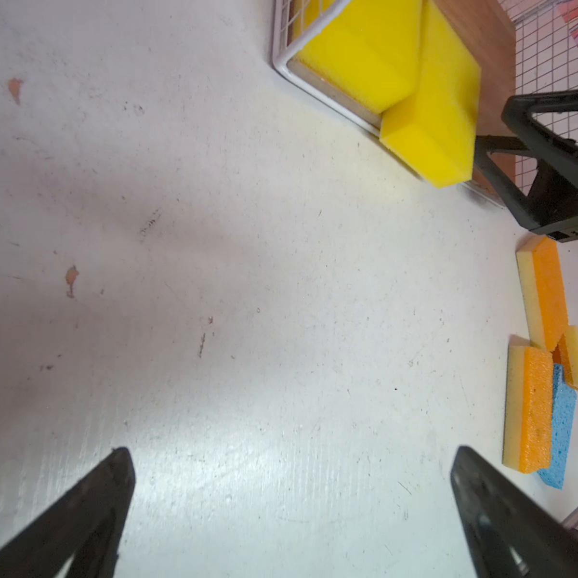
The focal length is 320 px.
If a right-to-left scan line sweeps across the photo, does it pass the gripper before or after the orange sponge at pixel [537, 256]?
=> after
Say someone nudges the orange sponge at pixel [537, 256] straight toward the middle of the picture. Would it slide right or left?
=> left
